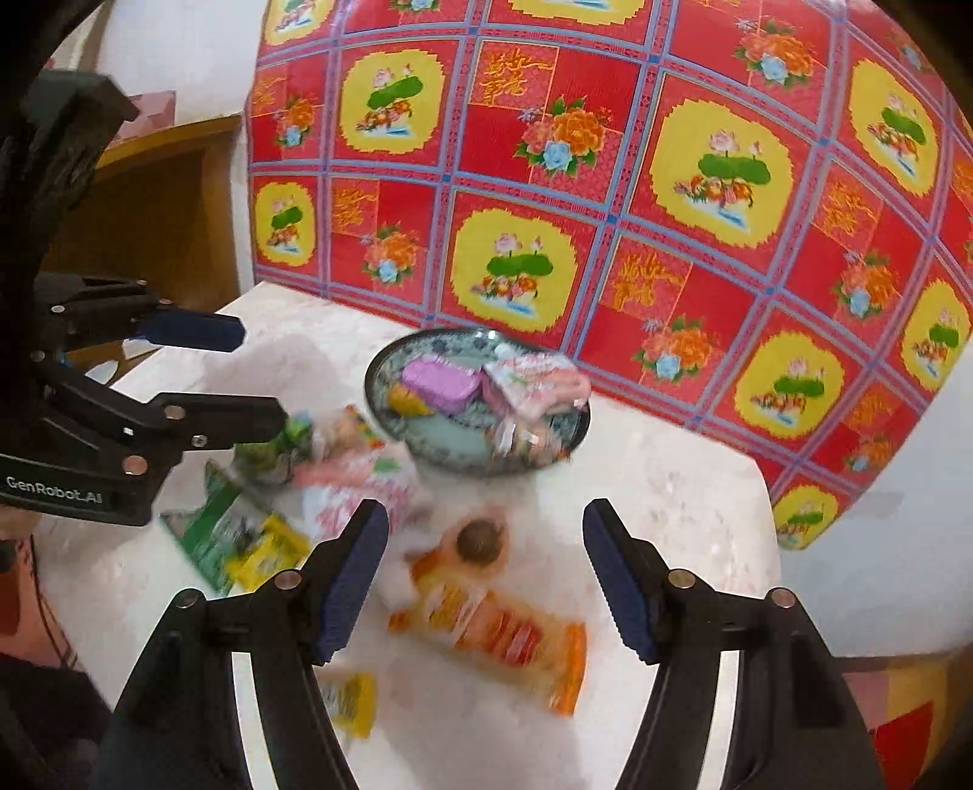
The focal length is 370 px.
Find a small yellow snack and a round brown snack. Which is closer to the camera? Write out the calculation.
Small yellow snack: at (403, 401), depth: about 25.6 cm
Round brown snack: at (478, 541), depth: about 19.5 cm
Depths: 19.5 < 25.6
Closer to the camera: round brown snack
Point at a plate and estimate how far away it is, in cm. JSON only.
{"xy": [454, 442], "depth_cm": 25.8}
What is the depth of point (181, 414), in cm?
8.6
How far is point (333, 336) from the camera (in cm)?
33.6
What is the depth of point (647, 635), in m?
0.061
